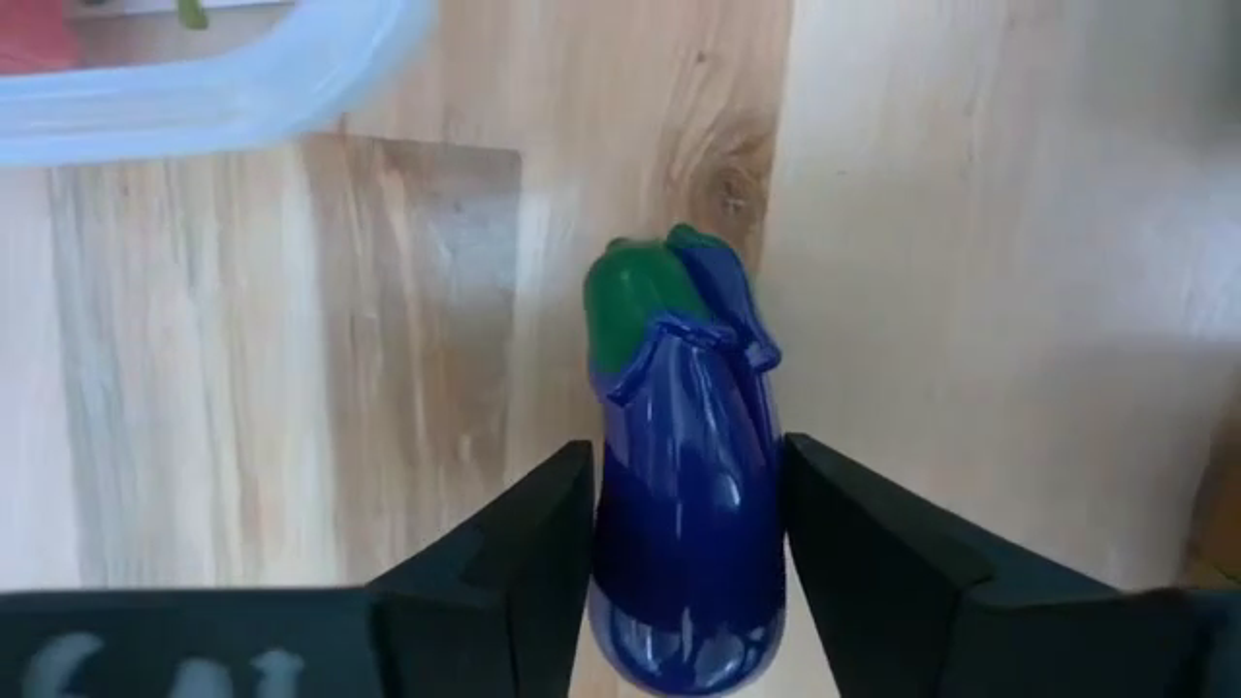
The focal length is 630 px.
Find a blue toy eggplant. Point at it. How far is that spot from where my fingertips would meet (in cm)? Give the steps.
Where the fingertips would meet: at (685, 465), depth ~ 11.0 cm
Blue toy eggplant: at (683, 483), depth ~ 9.0 cm
Ahead = object depth - fingertip depth = 9.0 - 11.0 = -2.0 cm
Right of the fingertips ~ -0.2 cm
Down from the fingertips ~ -0.1 cm
Distance = sqrt(ahead**2 + right**2 + down**2) = sqrt((-2.0)**2 + (-0.2)**2 + (-0.1)**2) = 2.0 cm
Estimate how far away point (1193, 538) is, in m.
0.114
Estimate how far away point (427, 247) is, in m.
0.114
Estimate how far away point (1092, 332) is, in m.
0.112
